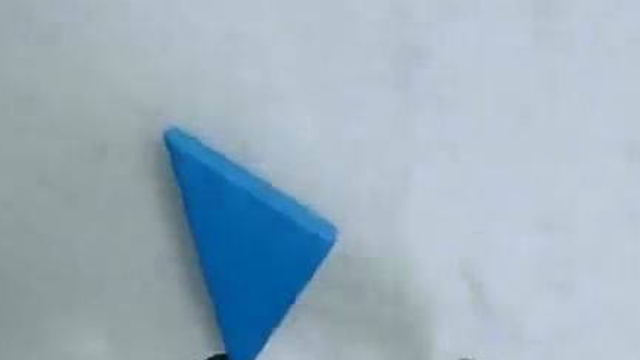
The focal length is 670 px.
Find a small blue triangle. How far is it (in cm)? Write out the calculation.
Pixel: (264, 244)
Edge pixels: (199, 255), (323, 219)
Span in pixels = sqrt((323 - 199)**2 + (255 - 219)**2) = 129 px
True span ~ 2.6 cm
Depth = focal length * true span / span in pixels = 670 * 2.6 / 129 = 13.5 cm
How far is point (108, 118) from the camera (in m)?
0.13
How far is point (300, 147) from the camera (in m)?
0.13
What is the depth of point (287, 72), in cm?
12.4
